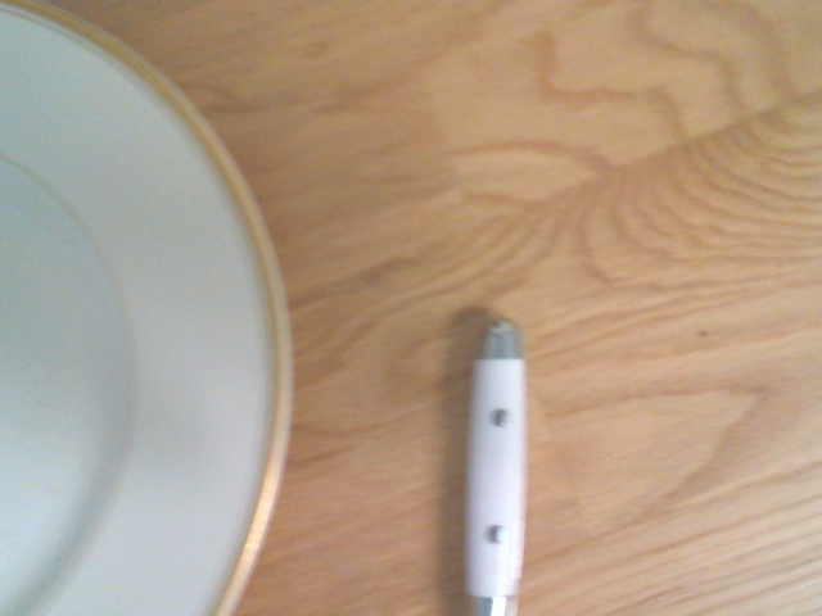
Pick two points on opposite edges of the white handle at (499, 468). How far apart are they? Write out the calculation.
Physical size ≈ 1.6 cm
Endpoints: (468, 467), (526, 469)
Apparent size = √((526 - 468)² + (469 - 467)²) = 58 px
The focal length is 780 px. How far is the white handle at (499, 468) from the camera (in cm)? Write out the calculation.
Depth = focal length × physical size / apparent size = 780 × 1.6 / 58 = 21.5 cm
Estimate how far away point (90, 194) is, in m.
0.224
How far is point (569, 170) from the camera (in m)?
0.241
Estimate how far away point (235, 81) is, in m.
0.246
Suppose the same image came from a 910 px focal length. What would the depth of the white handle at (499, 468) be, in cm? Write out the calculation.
Depth = focal length × physical size / apparent size = 910 × 1.6 / 58 = 25.1 cm
